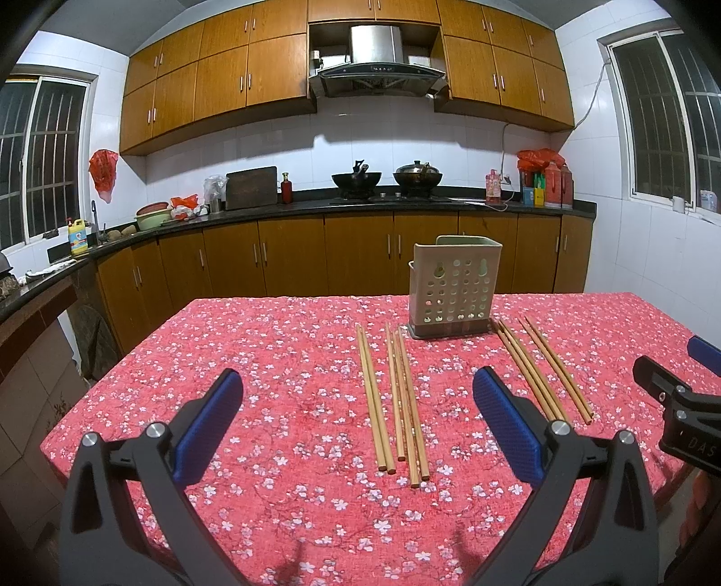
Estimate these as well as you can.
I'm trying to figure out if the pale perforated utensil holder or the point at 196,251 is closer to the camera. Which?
The pale perforated utensil holder
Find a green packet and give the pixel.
This image doesn't seem to have a green packet in it.
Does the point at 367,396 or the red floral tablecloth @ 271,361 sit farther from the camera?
The red floral tablecloth @ 271,361
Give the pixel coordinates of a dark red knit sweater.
The camera can't see the dark red knit sweater from here.
